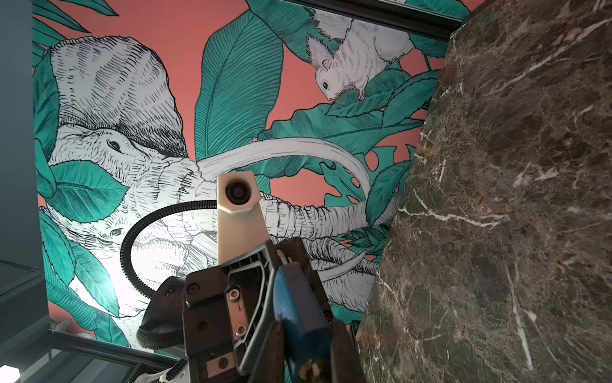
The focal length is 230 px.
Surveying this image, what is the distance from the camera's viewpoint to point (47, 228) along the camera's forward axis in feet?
2.124

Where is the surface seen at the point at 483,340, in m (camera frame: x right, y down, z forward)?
(0.193, 0.151, 0.248)

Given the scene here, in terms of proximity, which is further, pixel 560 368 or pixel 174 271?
pixel 174 271

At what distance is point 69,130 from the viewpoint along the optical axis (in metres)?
0.589

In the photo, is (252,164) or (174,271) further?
(174,271)

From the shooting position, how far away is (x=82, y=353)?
71.5 cm

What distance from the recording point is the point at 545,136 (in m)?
0.238

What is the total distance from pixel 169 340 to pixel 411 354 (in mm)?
355

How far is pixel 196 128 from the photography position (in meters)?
0.581

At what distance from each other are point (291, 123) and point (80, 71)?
51.9cm

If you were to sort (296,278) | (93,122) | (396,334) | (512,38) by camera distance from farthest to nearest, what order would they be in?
(93,122) → (396,334) → (512,38) → (296,278)

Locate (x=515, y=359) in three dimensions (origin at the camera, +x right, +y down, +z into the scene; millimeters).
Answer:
(194, 145, 211)

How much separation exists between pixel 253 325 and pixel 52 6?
2.720 feet

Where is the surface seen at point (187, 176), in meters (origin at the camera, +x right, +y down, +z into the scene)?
(-0.309, -0.034, 0.604)

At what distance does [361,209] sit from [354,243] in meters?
0.090

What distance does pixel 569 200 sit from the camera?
20.2 centimetres

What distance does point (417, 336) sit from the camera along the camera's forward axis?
36.4 centimetres

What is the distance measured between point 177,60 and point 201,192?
0.298 meters

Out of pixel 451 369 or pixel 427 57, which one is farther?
pixel 427 57

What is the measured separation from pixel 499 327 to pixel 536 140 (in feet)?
0.606

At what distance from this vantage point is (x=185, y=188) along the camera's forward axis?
61.0 centimetres

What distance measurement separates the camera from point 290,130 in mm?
578

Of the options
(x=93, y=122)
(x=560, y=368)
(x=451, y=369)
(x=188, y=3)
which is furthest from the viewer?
(x=93, y=122)
